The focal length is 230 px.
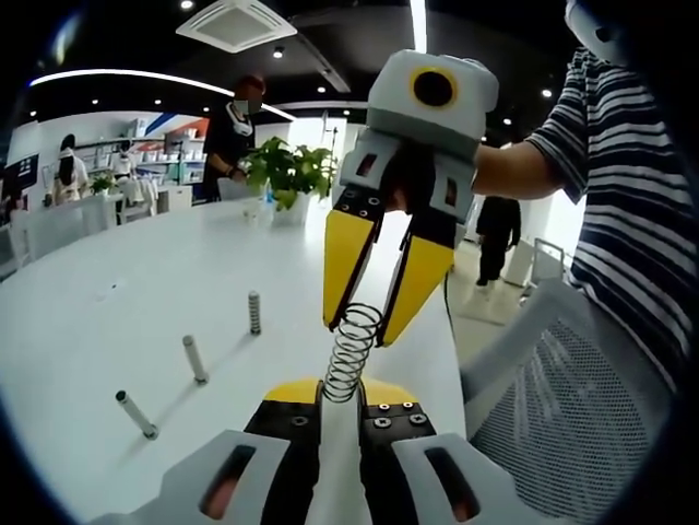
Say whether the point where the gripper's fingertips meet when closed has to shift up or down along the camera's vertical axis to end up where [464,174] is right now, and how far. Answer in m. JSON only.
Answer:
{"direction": "up", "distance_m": 0.120}

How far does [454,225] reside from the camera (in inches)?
4.04

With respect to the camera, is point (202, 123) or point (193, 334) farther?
point (202, 123)

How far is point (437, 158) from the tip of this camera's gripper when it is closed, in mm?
143

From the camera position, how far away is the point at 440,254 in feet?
0.303

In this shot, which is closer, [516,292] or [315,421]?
[315,421]

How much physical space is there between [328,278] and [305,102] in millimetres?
5841

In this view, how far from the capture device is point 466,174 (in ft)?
0.403

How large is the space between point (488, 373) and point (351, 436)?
18.3 centimetres

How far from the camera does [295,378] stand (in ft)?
0.714

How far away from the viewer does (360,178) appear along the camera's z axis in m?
0.113

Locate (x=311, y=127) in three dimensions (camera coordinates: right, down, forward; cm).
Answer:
(-86.5, -370.5, 508.2)

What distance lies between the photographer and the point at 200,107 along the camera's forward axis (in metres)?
3.497

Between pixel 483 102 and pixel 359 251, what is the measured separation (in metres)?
0.121

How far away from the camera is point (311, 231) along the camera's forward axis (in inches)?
30.45

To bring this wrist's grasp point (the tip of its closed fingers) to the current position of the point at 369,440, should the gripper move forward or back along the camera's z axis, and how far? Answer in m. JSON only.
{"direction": "back", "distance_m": 0.059}

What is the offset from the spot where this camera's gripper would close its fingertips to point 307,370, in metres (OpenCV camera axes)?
(-0.045, 0.048, 0.116)

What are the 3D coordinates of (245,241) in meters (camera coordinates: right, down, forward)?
(-0.277, -0.084, 0.594)

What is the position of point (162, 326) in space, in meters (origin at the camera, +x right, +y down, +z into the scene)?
(-0.248, 0.074, 0.234)

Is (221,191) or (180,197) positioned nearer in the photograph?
(221,191)

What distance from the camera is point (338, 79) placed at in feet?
10.907

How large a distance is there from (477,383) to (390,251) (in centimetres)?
49.8

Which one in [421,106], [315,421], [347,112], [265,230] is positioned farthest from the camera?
[347,112]

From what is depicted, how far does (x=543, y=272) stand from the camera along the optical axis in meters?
1.514

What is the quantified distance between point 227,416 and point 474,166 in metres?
0.278

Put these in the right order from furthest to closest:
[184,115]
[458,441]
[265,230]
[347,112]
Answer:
[347,112], [184,115], [265,230], [458,441]

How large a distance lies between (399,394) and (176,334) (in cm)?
28.1
